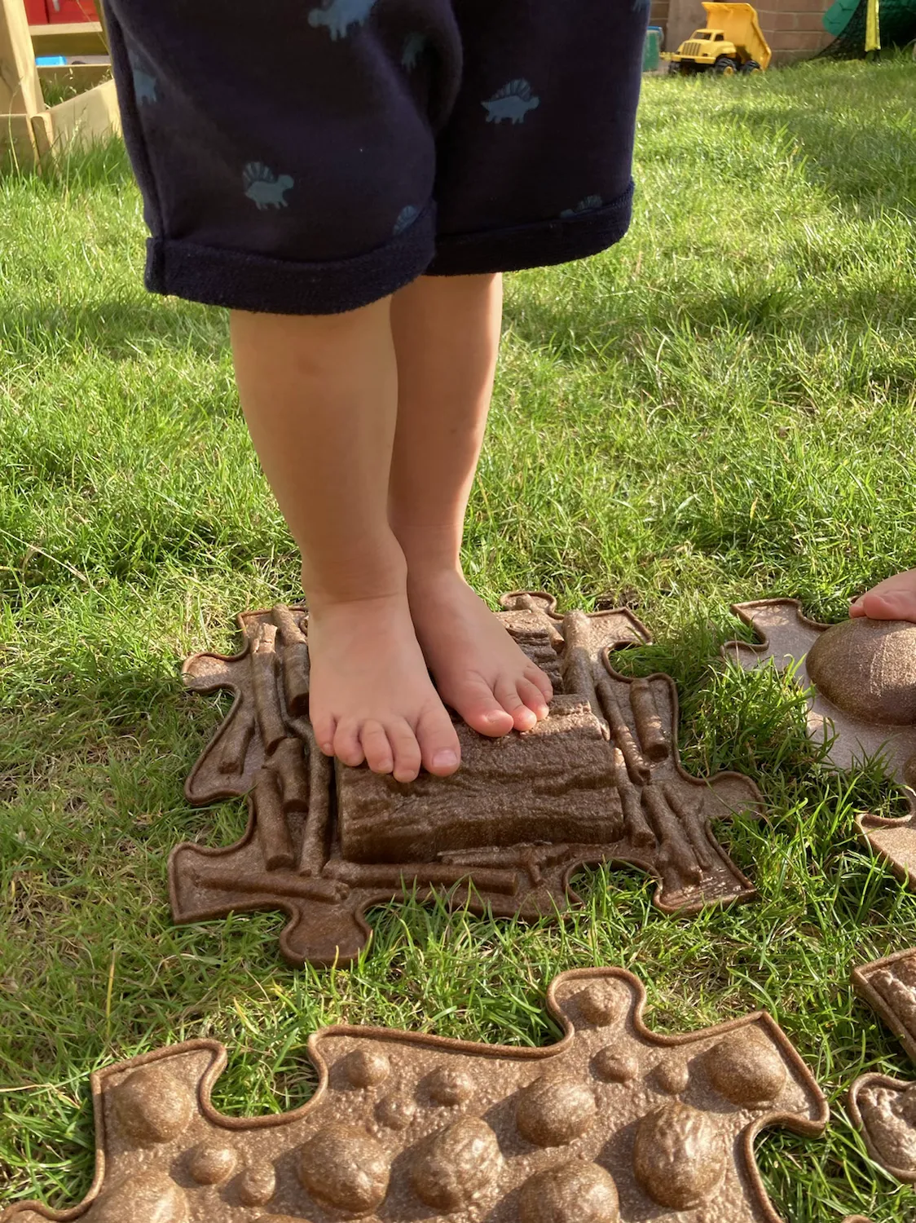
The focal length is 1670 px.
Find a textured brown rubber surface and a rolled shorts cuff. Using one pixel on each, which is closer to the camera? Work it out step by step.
Textured brown rubber surface: at (463, 814), depth ≈ 80.4 cm
Rolled shorts cuff: at (290, 275), depth ≈ 69.5 cm
Comparison: 69.5 < 80.4
Closer to the camera: rolled shorts cuff
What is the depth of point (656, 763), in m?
0.86
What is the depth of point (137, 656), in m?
0.93
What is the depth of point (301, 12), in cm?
66.2
